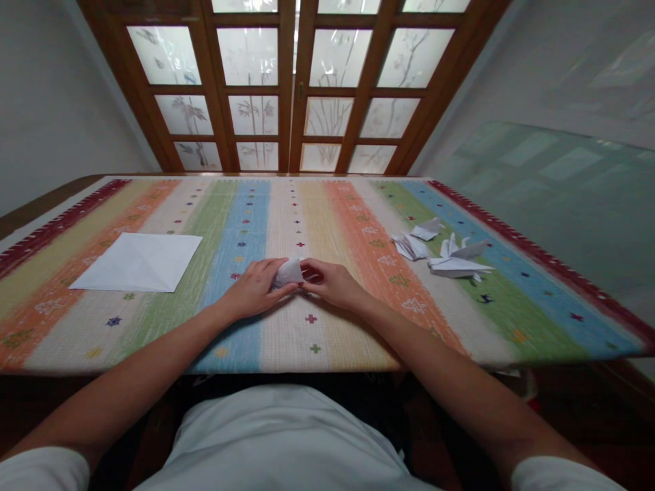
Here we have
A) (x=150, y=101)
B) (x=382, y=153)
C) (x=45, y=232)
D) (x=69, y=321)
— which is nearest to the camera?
(x=69, y=321)

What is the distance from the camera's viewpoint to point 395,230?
0.646 metres

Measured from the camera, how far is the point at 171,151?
1799 millimetres

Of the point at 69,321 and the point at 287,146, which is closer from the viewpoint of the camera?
the point at 69,321

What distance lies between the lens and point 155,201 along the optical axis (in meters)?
0.592

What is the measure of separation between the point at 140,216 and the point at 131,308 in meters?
0.392

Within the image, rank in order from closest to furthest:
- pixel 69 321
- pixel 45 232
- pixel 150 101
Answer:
pixel 69 321 < pixel 45 232 < pixel 150 101

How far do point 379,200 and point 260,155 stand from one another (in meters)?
1.847

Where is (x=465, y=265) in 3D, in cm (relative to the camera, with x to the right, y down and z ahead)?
(27.4, 5.6, 51.5)

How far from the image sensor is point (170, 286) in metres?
0.364

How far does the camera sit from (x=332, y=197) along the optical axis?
29.93 inches

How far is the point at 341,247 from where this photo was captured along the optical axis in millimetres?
551

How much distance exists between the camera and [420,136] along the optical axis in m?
2.122

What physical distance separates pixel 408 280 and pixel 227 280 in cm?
38.2

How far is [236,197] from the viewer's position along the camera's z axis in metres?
0.677

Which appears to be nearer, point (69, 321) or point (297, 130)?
point (69, 321)

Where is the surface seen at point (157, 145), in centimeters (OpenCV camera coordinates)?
(-159.0, -126.0, 170.6)

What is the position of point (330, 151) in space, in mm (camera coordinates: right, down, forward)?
(14, -1246, 2181)

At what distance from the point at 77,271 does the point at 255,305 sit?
432 millimetres

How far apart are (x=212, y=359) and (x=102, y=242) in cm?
47.4

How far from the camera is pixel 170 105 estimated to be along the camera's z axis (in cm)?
152.4

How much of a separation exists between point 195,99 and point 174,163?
2.505ft
